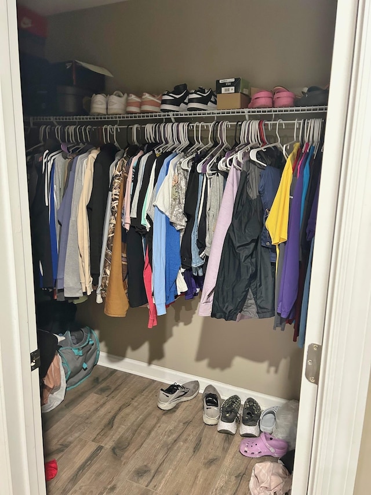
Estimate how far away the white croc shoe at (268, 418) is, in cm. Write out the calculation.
Edges: (270, 407), (266, 433)
Physical size across the view ≈ 15.1 cm
Apparent size = √((270 - 266)² + (433 - 407)²) = 26 px
Focal length ≈ 400 px
Distance = focal length · physical size / apparent size = 400 · 15.1 / 26 = 232.3 cm
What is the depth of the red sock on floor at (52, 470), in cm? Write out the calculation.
Edges: (49, 460), (51, 480)
Physical size across the view ≈ 9.9 cm
Apparent size = √((51 - 49)² + (480 - 460)²) = 20 px
Distance = focal length · physical size / apparent size = 400 · 9.9 / 20 = 198.0 cm
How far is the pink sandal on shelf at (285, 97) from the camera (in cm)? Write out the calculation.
Edges: (273, 97), (295, 97)
Physical size across the view ≈ 11.1 cm
Apparent size = 295 - 273 = 22 px
Distance = focal length · physical size / apparent size = 400 · 11.1 / 22 = 201.8 cm
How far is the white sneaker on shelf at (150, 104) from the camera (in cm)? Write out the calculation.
Edges: (140, 102), (161, 102)
Physical size across the view ≈ 11.9 cm
Apparent size = 161 - 140 = 21 px
Distance = focal length · physical size / apparent size = 400 · 11.9 / 21 = 226.7 cm
